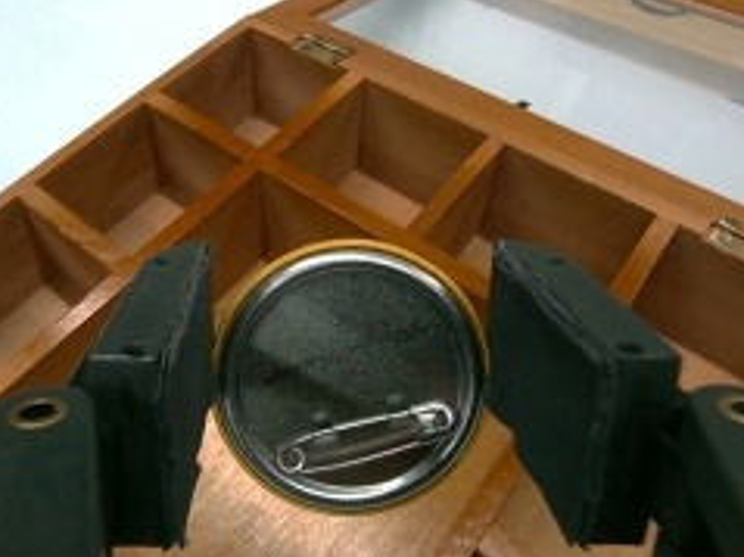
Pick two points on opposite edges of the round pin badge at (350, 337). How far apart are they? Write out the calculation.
Physical size ≈ 3.7 cm
Endpoints: (350, 241), (350, 511)
Size in the image = 511 - 241 = 270 px
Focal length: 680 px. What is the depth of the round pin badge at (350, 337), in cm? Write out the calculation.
Distance from the camera = focal length × physical size / size in the image = 680 × 3.7 / 270 = 9.3 cm
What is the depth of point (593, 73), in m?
0.34
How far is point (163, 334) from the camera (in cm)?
7.4
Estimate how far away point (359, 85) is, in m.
0.27
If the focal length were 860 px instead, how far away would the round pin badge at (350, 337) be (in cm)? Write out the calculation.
Distance from the camera = focal length × physical size / size in the image = 860 × 3.7 / 270 = 11.8 cm
